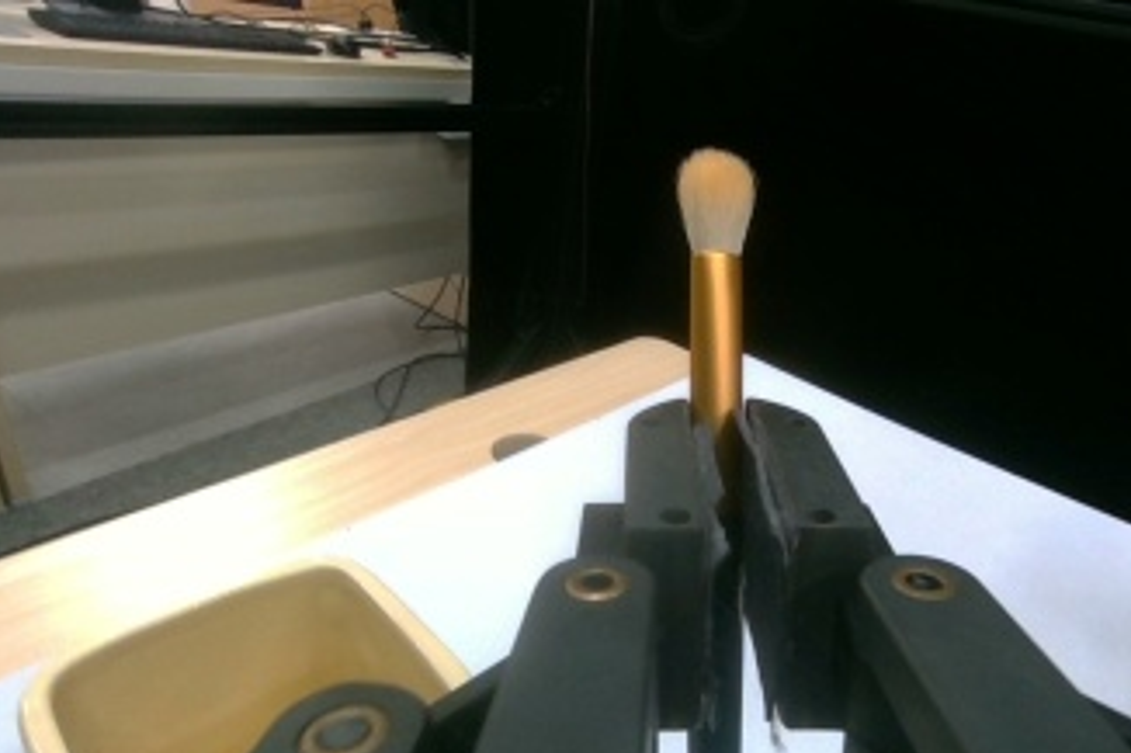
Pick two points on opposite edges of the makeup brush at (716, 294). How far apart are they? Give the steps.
True size ≈ 3.8 cm
Edges: (716, 150), (716, 452)
Apparent size = 452 − 150 = 302 px
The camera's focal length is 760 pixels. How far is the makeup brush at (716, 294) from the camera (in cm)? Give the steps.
Depth = focal length × true size ÷ apparent size = 760 × 3.8 ÷ 302 = 9.6 cm
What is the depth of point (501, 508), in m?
0.43
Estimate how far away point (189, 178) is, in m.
1.31
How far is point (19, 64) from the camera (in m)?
1.03
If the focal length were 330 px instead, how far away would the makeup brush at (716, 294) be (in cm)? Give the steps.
Depth = focal length × true size ÷ apparent size = 330 × 3.8 ÷ 302 = 4.2 cm
